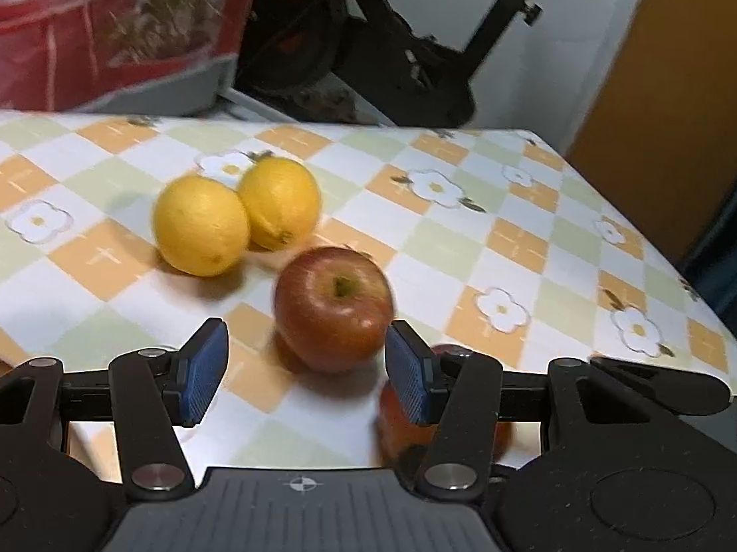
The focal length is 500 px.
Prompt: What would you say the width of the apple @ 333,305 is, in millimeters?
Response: 59 mm

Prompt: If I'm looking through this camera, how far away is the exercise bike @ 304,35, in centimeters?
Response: 132.5 cm

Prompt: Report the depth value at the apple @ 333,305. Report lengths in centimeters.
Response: 23.3 cm

